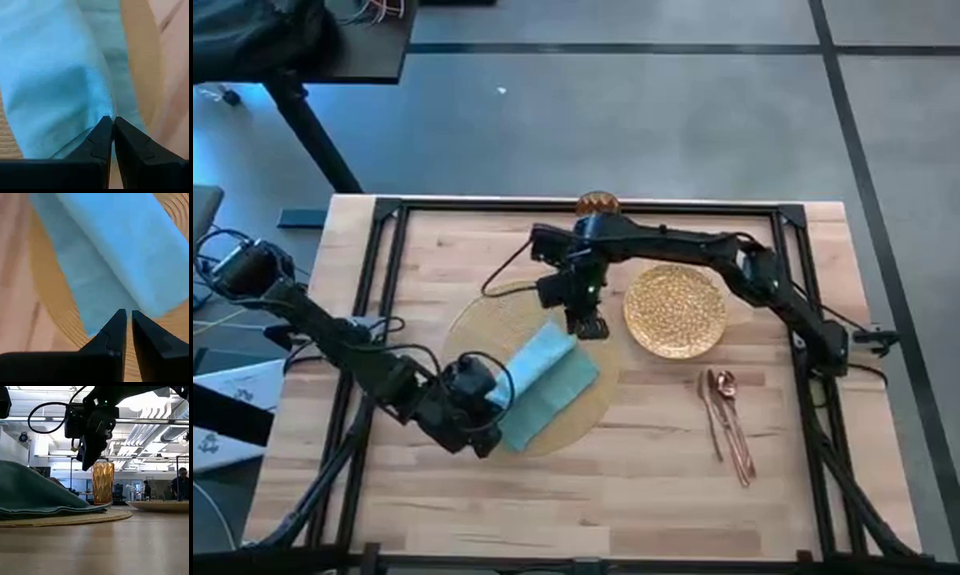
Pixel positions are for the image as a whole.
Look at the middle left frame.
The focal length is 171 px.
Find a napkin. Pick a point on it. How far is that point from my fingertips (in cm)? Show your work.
Where the fingertips would meet: pixel (129, 317), depth ≈ 10.9 cm
Napkin: pixel (124, 250), depth ≈ 21.1 cm
Forward = object depth - fingertip depth = 21.1 - 10.9 = 10.2 cm
Right of the fingertips ≈ 0.3 cm
Down from the fingertips ≈ -6.5 cm
Total distance = √(forward² + right² + down²) = √(10.2² + 0.3² + (-6.5)²) = 12.1 cm
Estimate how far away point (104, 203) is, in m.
0.216
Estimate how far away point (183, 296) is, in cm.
19.1
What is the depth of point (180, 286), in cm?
19.2
